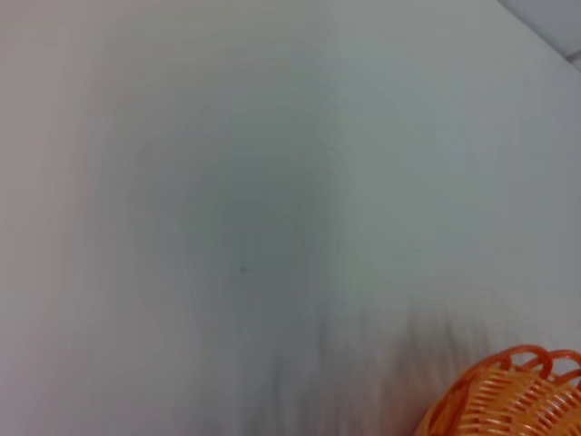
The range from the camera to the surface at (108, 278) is 15.5 centimeters.
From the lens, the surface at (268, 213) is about 20.3 centimeters away.
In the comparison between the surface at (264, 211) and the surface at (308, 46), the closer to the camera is the surface at (264, 211).
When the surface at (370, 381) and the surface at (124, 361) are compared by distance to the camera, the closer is the surface at (124, 361).
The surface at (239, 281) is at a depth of 18.5 centimeters.
